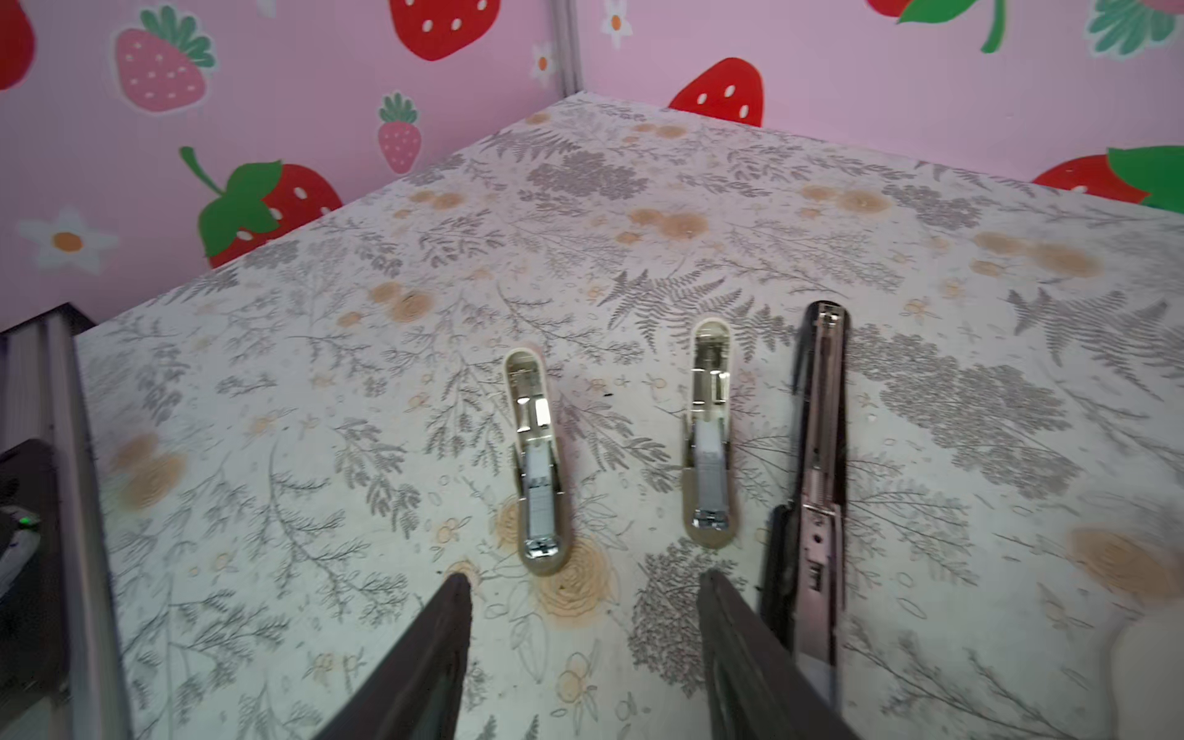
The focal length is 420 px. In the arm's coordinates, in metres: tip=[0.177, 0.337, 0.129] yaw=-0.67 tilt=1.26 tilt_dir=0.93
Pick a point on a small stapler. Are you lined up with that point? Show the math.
Small stapler: pixel (544, 517)
Going straight down, the gripper lands at: (610, 695)
Error right in the image ≈ -0.029 m
Error up in the image ≈ 0.067 m
Image right, in the arm's axes = (cos(yaw), sin(yaw)) = (cos(-0.67), sin(-0.67)) = (0.784, -0.621)
Image up, in the arm's axes = (-sin(yaw), cos(yaw)) = (0.621, 0.784)
Move = error right · image right + error up · image up = -0.029 · (0.784, -0.621) + 0.067 · (0.621, 0.784) = (0.019, 0.071) m
Target = tip + move = (0.177, 0.337) + (0.019, 0.071) = (0.196, 0.408) m
Length of the move = √(0.019² + 0.071²) = 0.073 m
Lined up (within 0.02 m)? 0.073 ≥ 0.02, so no
